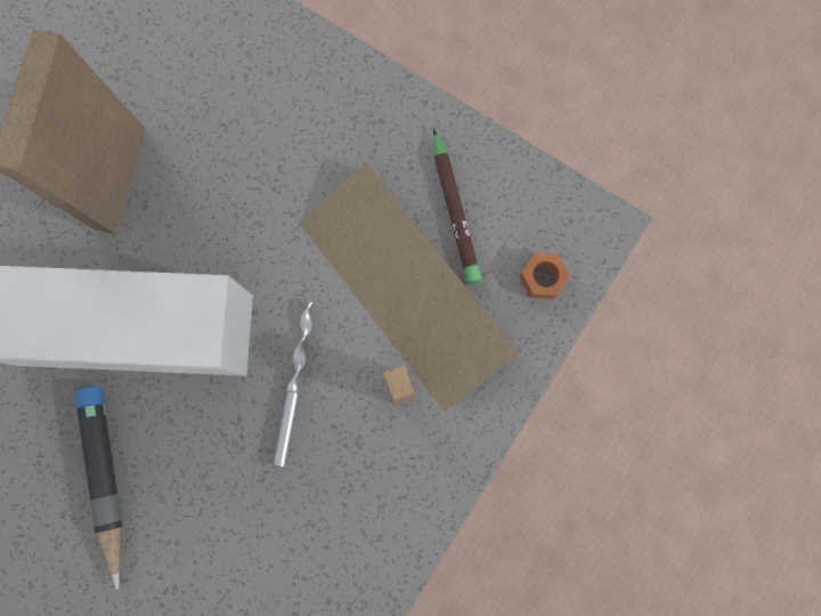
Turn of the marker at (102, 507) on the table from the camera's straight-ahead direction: 12°
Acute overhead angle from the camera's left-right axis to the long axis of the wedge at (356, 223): 52°
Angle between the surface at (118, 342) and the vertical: 90°
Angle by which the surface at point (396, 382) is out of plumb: 90°
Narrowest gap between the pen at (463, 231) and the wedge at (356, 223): 0.2 inches
